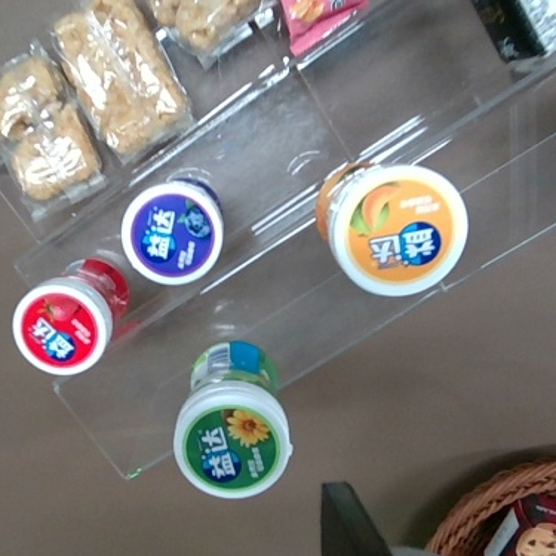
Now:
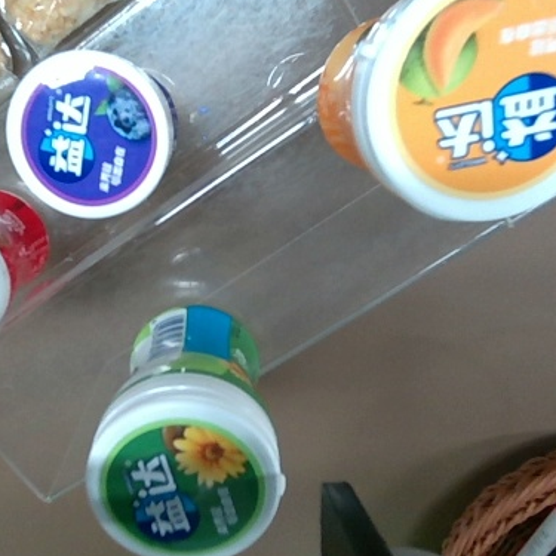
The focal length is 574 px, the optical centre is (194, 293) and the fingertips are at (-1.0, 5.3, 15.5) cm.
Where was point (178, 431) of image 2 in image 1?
[230, 412]
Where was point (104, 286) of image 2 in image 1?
[174, 327]
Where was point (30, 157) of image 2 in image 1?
[135, 247]
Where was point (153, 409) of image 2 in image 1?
[214, 400]
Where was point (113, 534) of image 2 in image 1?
[189, 477]
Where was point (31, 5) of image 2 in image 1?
[119, 128]
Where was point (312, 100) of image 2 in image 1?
[314, 205]
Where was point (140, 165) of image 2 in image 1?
[203, 252]
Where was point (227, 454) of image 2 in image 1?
[258, 427]
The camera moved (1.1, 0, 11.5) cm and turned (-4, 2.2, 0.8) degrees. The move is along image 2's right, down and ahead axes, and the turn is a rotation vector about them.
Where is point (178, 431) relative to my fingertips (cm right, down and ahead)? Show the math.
Same point in image 1: (230, 412)
Lens distortion: small
With the camera's turn undone = (230, 412) rotated by (4, -2.2, -0.8) degrees = (209, 370)
Disparity in y = 370 − 431 = -61 px
Pixels from centre = 370 − 293 = 77 px
Depth = (focal length × move down − pixels from centre × move ahead) ÷ disparity = (574 × 0 − 77 × 11.5) ÷ (-61) = (0 − 885.5) ÷ (-61) = -885.5 ÷ (-61) = 14.5 cm
Right of the camera = (x − centre x) × depth ÷ focal length = (178 − 194) × 14.5 ÷ 574 = -0.4 cm
Down from the camera = (y − centre y) × depth ÷ focal length = (431 − 293) × 14.5 ÷ 574 = 3.5 cm
Offset = (right, down, depth) − fingertips = (-0.4, 3.5, 14.5) − (-1.0, 5.3, 15.5) = (0.6, -1.8, -1.0) cm
If I closed now, would that point be between the fingertips? no
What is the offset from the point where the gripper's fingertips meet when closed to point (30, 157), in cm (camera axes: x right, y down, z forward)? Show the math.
Same point in image 1: (135, 247)
Lens distortion: small
With the camera's turn undone = (135, 247) rotated by (4, -2.2, -0.8) degrees = (111, 207)
Disparity in x = 111 − 30 = 81 px
Pixels from centre = 111 − 194 = -83 px
Depth = (focal length × move right − pixels from centre × move ahead) ÷ disparity = (574 × 1.1 − (-83) × 11.5) ÷ 81 = (631.4 − (-954.5)) ÷ 81 = 1585.9 ÷ 81 = 19.6 cm
Right of the camera = (x − centre x) × depth ÷ focal length = (30 − 194) × 19.6 ÷ 574 = -5.6 cm
Down from the camera = (y − centre y) × depth ÷ focal length = (157 − 293) × 19.6 ÷ 574 = -4.6 cm
Offset = (right, down, depth) − fingertips = (-5.6, -4.6, 19.6) − (-1.0, 5.3, 15.5) = (-4.6, -9.9, 4.1) cm
If I closed now, would that point be between the fingertips? no
